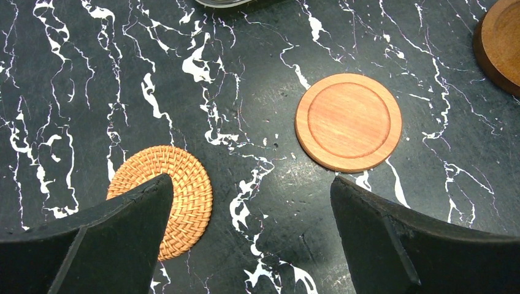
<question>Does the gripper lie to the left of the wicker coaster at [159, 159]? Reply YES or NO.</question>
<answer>NO</answer>
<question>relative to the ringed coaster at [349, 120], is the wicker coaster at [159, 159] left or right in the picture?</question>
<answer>left</answer>
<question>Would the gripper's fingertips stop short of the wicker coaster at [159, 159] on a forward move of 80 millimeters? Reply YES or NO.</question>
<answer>NO</answer>
